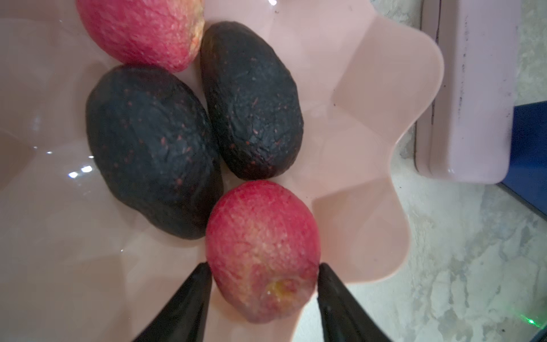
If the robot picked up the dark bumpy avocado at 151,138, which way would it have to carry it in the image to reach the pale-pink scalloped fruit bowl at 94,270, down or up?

down

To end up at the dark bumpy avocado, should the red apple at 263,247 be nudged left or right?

left

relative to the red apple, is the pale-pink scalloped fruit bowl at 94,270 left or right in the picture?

left

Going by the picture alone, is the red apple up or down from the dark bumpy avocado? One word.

down

